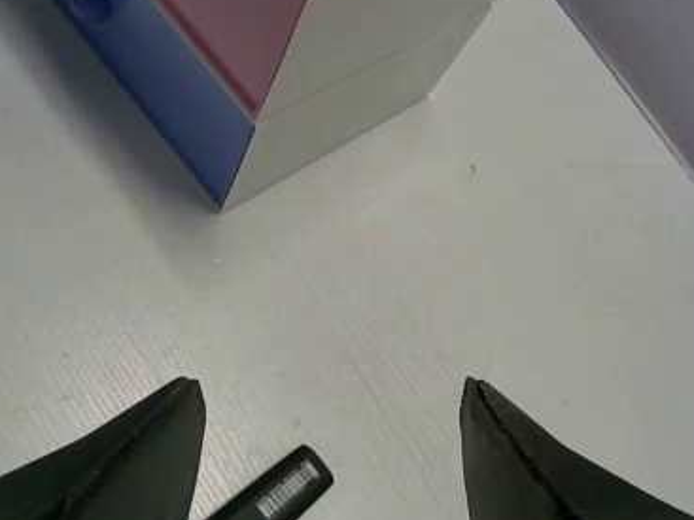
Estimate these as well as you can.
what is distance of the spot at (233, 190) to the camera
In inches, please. about 14.6 inches
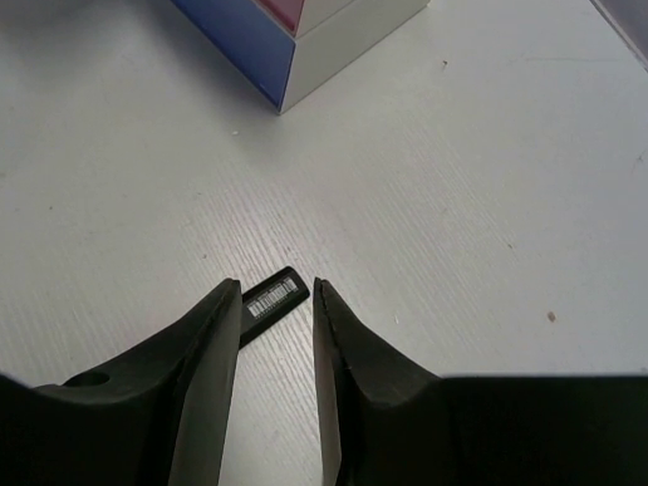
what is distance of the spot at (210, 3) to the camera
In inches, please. about 12.3 inches
